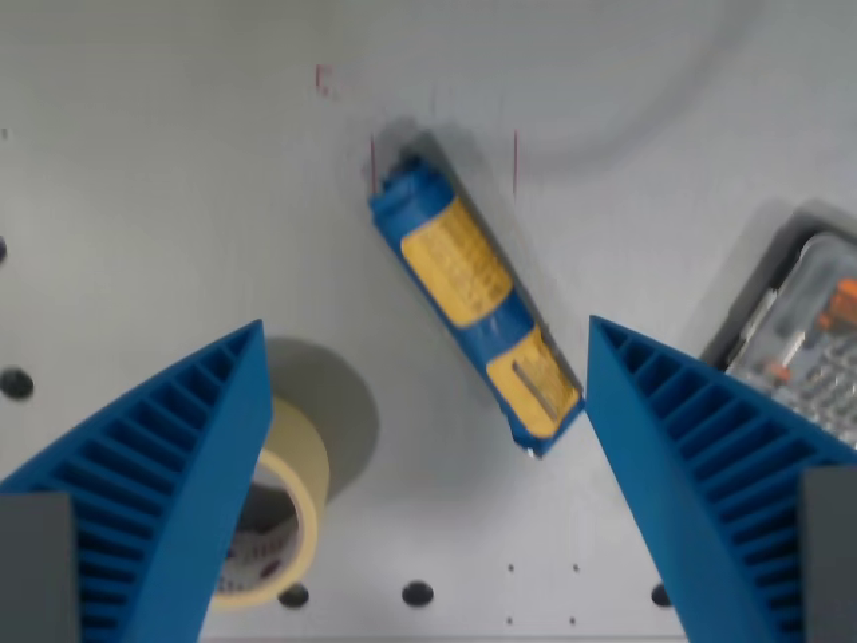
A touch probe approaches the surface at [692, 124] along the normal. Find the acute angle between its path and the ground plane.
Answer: 90 deg.
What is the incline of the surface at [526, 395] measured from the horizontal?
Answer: 3 deg.
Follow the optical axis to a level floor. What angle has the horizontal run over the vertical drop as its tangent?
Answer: 21 deg.
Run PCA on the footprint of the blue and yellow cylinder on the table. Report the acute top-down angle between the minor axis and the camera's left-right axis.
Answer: 32 deg.
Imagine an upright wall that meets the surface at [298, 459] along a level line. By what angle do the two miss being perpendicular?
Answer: 89 deg.
